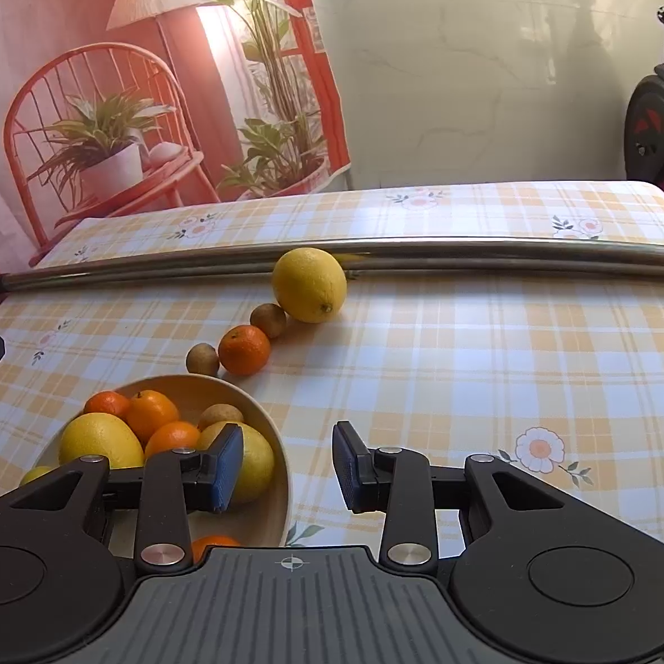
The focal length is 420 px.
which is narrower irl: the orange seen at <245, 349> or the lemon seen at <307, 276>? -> the orange
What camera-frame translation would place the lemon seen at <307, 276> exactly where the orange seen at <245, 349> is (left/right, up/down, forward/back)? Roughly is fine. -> left: 44 millimetres, down: 53 millimetres, back: 8 millimetres
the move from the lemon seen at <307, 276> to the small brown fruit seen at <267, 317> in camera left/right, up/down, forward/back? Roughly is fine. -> left: 30 millimetres, down: 29 millimetres, forward: 14 millimetres
